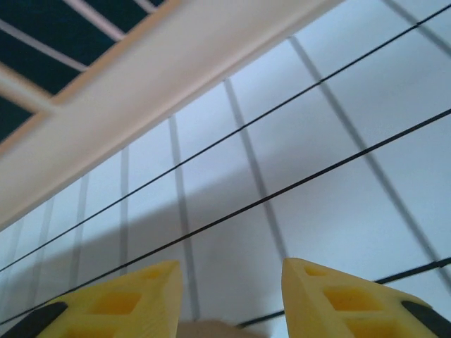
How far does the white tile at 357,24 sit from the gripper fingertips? approximately 0.323 metres
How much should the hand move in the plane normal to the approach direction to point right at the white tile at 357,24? right by 0.143 metres; up by 0.082 metres
